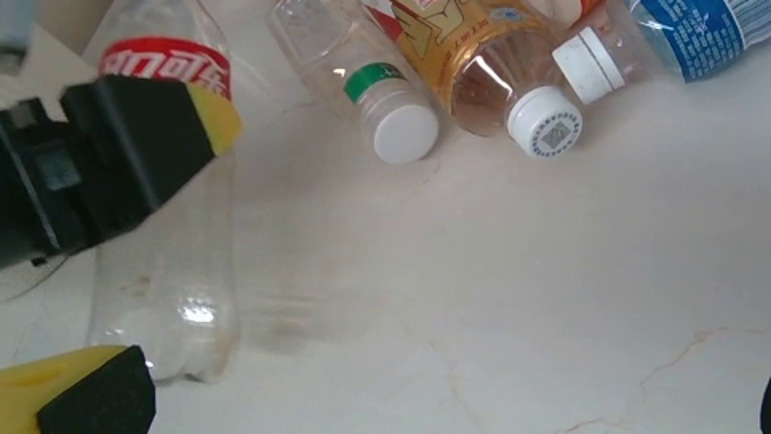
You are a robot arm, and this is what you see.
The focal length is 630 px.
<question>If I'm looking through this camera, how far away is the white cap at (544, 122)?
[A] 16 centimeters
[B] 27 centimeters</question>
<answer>[B] 27 centimeters</answer>
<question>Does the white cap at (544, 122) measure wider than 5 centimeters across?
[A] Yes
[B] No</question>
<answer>[B] No</answer>
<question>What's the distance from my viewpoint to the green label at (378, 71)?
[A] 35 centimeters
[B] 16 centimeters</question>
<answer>[A] 35 centimeters</answer>
